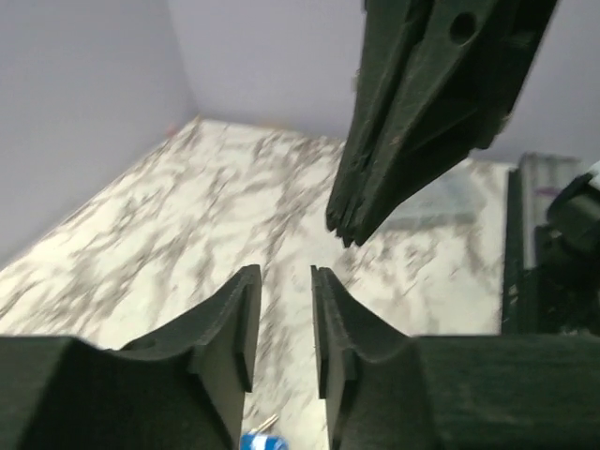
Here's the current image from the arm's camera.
[request] Which of the point at <208, 125> or the point at <307, 258> is the shorter distance from the camera?
[reply] Between the point at <307, 258> and the point at <208, 125>, the nearer to the camera turns out to be the point at <307, 258>.
[request] Estimate the camera's range to the point at <251, 53>. Measure in centimeters.
[reply] The camera is separated from the point at <251, 53> by 77.2 cm.
[request] How far into the scene is the point at <377, 206>, counting from the camera? Measure in centimeters.
[reply] The point at <377, 206> is at a depth of 14.3 cm.
[request] Estimate how far the point at <229, 162> lies from the point at <502, 215> in the physical scene. Measure in centimeters.
[reply] Measured point to point, the point at <502, 215> and the point at <229, 162> are 51.1 cm apart.
[request] Need the closer of the point at <229, 162> and the point at <502, 215> to the camera.
[reply] Looking at the point at <229, 162> and the point at <502, 215>, the camera sits closer to the point at <502, 215>.
[request] What is the depth value of the point at <478, 201>? Measure in centimeters.
[reply] The distance from the camera to the point at <478, 201> is 57.7 cm.
[request] Straight-line distance, the point at <208, 125> to the point at <307, 258>? Measure in centimeters.
[reply] Straight-line distance, the point at <208, 125> to the point at <307, 258>: 50.6 cm.
